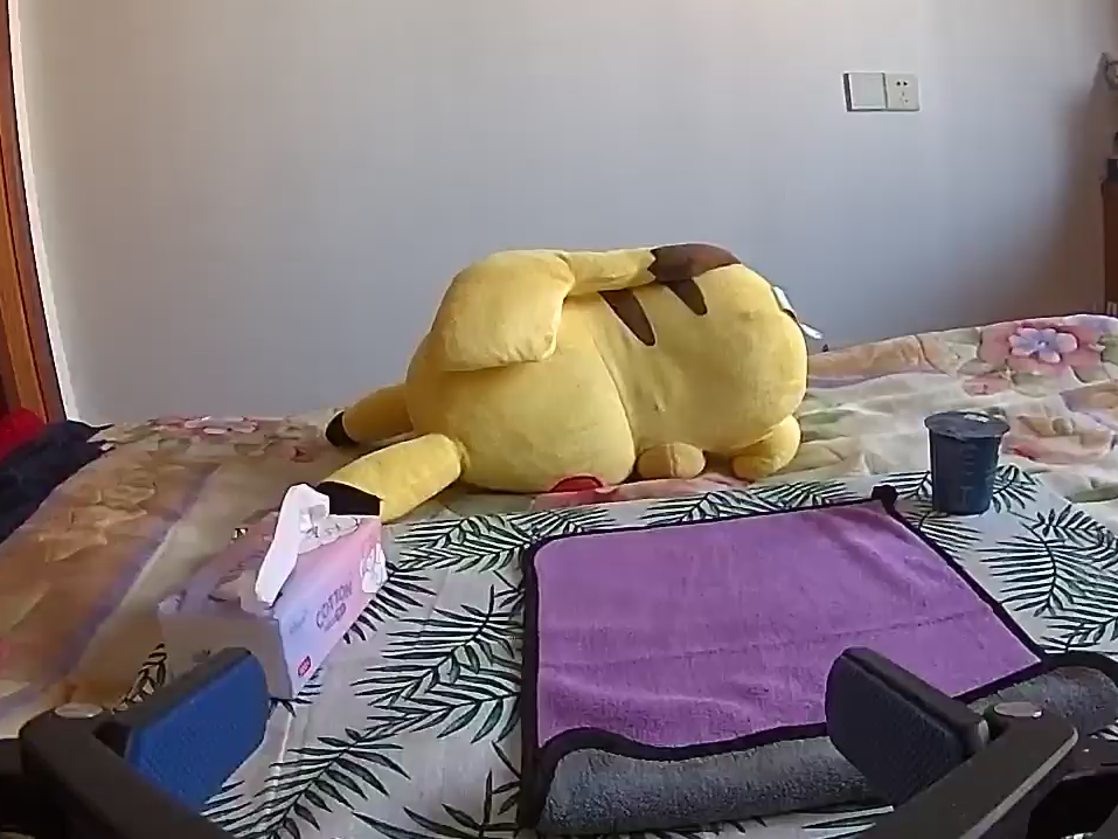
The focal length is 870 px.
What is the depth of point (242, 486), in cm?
85.4
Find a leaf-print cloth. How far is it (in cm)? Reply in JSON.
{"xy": [429, 651], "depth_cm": 51.4}
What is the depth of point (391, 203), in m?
1.753
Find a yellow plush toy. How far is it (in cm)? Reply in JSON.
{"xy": [616, 382], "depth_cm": 80.6}
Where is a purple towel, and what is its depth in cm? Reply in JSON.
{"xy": [733, 616], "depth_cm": 51.6}
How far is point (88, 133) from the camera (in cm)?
167.7
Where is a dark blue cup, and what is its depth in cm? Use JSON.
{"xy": [963, 464], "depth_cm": 61.3}
